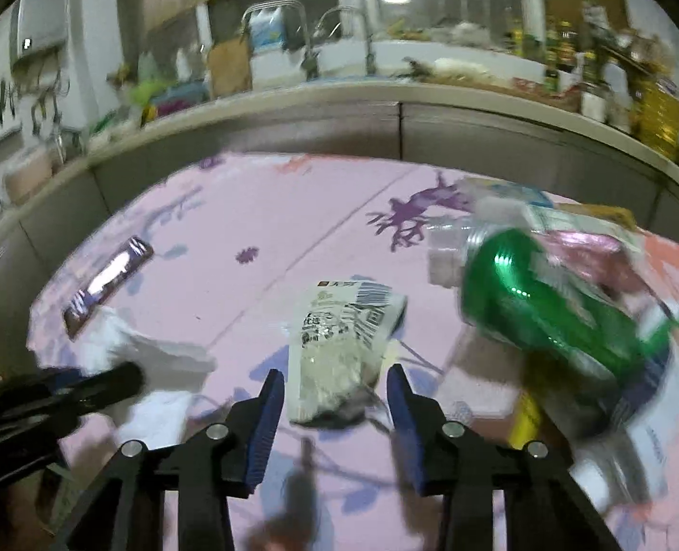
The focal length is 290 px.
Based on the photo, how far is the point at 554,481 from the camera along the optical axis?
5.2cm

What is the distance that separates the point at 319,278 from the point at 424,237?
0.108 m

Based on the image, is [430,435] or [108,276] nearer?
[430,435]

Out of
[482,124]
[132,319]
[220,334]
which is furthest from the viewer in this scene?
[482,124]

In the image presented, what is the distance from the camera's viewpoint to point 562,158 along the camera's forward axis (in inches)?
18.76

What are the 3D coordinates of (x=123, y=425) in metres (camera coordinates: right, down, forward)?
(-0.110, 0.073, 0.105)

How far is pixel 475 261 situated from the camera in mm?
115

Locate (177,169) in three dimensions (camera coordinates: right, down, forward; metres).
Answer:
(-0.463, -0.320, 0.720)

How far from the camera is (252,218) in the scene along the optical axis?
1.120ft

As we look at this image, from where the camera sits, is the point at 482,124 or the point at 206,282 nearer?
the point at 206,282

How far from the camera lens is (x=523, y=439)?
0.119 meters

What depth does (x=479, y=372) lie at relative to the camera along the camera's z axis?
15.8 cm

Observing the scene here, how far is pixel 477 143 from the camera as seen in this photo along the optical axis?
52.3 cm

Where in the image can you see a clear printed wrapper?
(340, 341)

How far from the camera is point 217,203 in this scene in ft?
1.316

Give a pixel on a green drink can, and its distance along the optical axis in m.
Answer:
(546, 308), 0.092 m

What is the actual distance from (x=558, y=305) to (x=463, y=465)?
7.0 cm

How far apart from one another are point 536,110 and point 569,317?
58.9cm

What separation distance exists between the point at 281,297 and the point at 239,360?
2.44 inches
